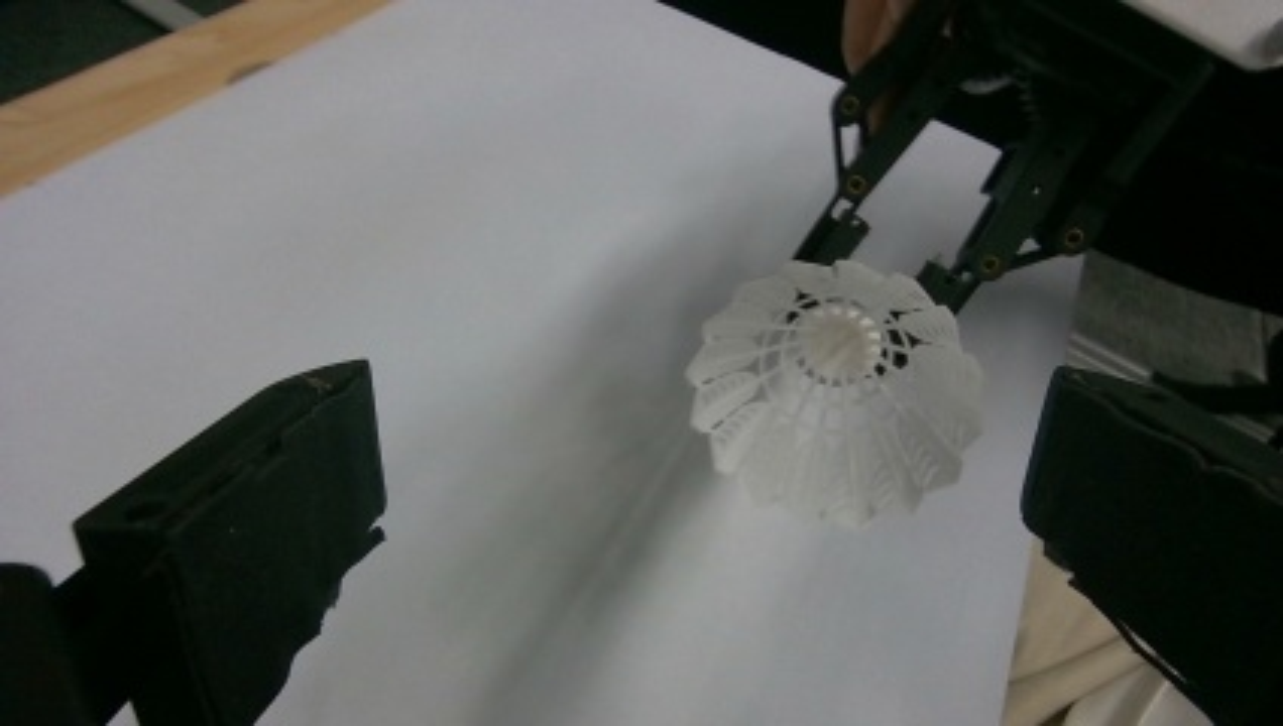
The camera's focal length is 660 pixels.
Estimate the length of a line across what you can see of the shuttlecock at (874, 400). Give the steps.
Real size: about 6.5 cm
Edges: (698, 353), (978, 428)
Size in pixels = sqrt((978 - 698)^2 + (428 - 353)^2) = 290 px
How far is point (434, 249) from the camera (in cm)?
34.1
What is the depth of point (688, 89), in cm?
46.4
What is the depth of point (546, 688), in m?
0.23
